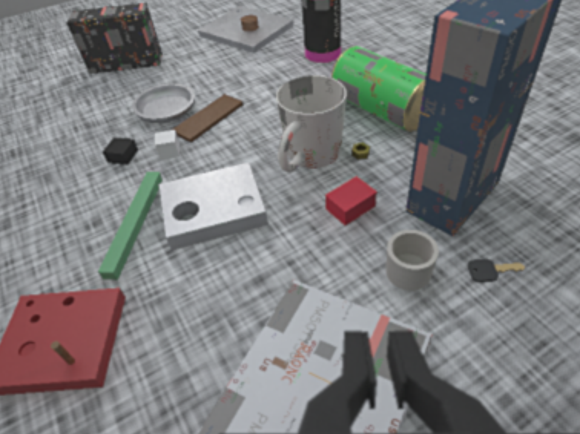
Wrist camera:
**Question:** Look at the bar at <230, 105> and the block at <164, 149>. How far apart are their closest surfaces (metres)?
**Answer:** 0.010 m.

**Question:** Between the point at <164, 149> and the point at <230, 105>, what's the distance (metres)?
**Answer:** 0.117 m.

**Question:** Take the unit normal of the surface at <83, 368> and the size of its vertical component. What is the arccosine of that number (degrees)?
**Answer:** 0 degrees.

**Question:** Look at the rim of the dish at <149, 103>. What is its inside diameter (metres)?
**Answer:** 0.073 m.

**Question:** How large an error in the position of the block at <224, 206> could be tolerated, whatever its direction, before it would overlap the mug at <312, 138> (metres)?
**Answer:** 0.031 m.

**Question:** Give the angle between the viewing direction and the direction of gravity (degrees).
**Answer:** 43 degrees.

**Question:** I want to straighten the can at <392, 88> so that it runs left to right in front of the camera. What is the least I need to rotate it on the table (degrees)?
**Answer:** 47 degrees.

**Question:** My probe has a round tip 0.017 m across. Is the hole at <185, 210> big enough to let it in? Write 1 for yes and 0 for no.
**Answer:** 1

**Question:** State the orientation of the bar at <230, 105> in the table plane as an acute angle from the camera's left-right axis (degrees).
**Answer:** 52 degrees.

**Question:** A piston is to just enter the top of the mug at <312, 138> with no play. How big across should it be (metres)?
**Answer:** 0.071 m.

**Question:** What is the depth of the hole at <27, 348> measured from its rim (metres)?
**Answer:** 0.004 m.

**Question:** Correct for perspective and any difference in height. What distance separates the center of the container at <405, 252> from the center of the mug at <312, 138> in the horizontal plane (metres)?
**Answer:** 0.196 m.

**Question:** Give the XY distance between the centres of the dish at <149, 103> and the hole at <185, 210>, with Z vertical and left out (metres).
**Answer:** 0.221 m.

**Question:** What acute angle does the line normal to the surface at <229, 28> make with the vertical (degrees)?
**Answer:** 0 degrees.

